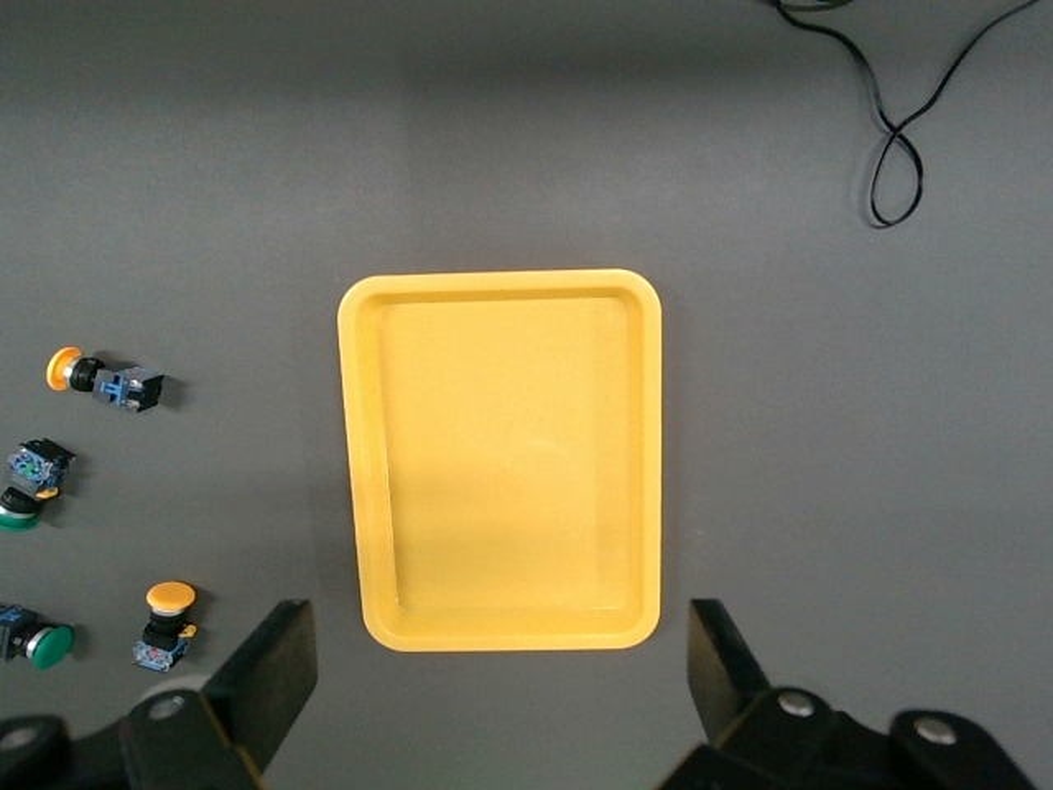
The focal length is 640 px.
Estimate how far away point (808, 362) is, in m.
0.546
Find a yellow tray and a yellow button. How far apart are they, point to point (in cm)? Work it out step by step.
Yellow tray: pixel (502, 390), depth ≈ 55.7 cm
Yellow button: pixel (170, 596), depth ≈ 58.2 cm
Difference across the image ≈ 36.2 cm
Depth difference = 58.2 − 55.7 = 2.5 cm
Distance = √(difference across the image² + depth difference²) = √(36.2² + 2.5²) = 36.3 cm
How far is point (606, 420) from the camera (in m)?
0.558
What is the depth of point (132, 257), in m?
0.552
